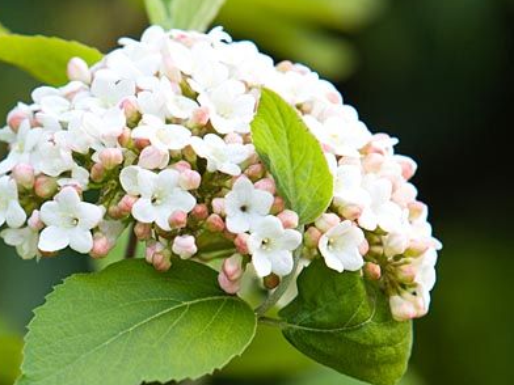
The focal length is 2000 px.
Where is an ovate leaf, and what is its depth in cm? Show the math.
Location: (131, 331)
Edge pixels: (24, 352), (249, 308)
Apparent size = sqrt((249 - 24)^2 + (352 - 308)^2) = 229 px
Physical size: about 3.8 cm
Depth = focal length * physical size / apparent size = 2000 * 3.8 / 229 = 33.2 cm
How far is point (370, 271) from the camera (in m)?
0.338
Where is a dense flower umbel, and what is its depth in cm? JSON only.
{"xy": [205, 172], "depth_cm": 34.3}
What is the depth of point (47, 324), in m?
0.329
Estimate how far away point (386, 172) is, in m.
0.345
